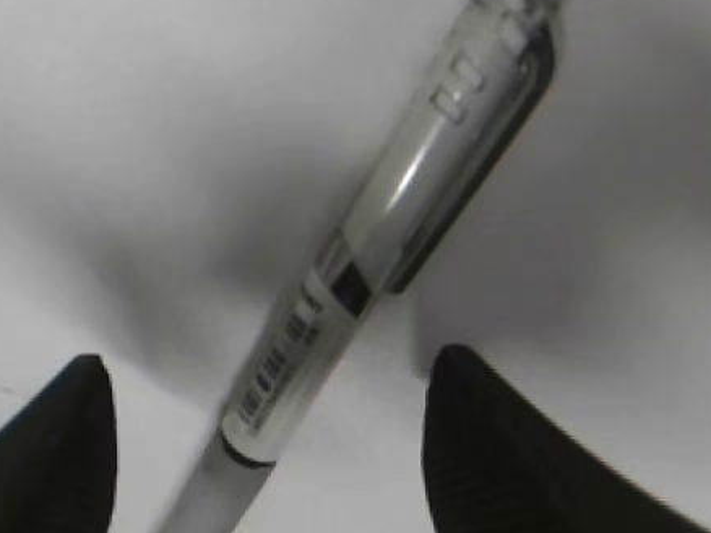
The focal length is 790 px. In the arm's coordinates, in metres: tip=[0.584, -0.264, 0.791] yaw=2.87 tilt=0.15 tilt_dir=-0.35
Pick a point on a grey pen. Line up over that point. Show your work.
Grey pen: pixel (357, 277)
Where the gripper would land: (276, 387)
Offset right in the picture ≈ 0.012 m
Offset up in the picture ≈ 0.020 m
Picture right, in the arm's axes = (cos(yaw), sin(yaw)) = (cos(2.87), sin(2.87)) = (-0.963, 0.268)
Picture up, in the arm's axes = (-sin(yaw), cos(yaw)) = (-0.268, -0.963)
Move = offset right × picture right + offset up × picture up = 0.012 × (-0.963, 0.268) + 0.020 × (-0.268, -0.963) = (-0.017, -0.016) m
Goal = tip + move = (0.584, -0.264) + (-0.017, -0.016) = (0.567, -0.280) m
Distance to move = √((-0.017)² + (-0.016)²) = 0.023 m
Lined up before the move (within 0.02 m)? 0.023 ≥ 0.02, so no
